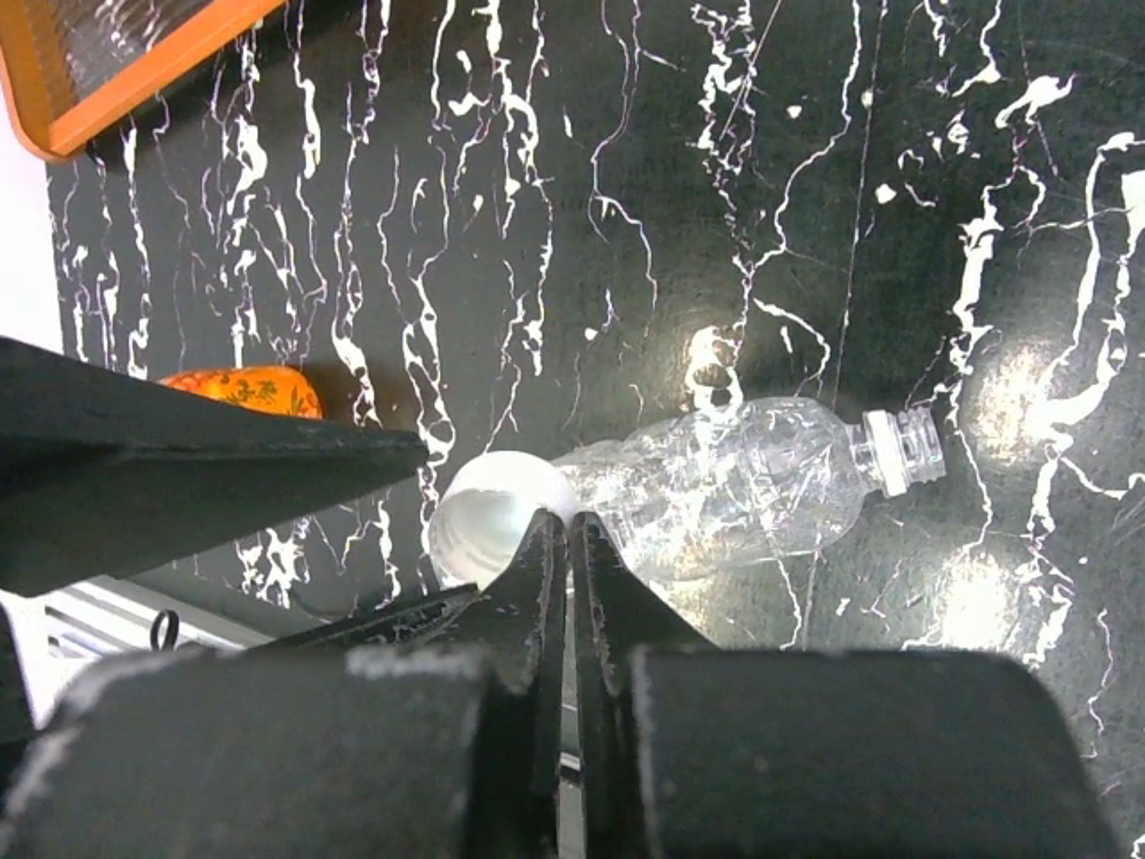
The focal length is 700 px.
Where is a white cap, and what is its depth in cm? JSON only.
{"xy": [478, 523], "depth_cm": 15.0}
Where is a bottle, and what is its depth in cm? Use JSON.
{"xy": [754, 482], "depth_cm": 25.7}
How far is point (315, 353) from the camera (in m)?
0.421
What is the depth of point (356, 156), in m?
0.384
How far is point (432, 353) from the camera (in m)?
0.379
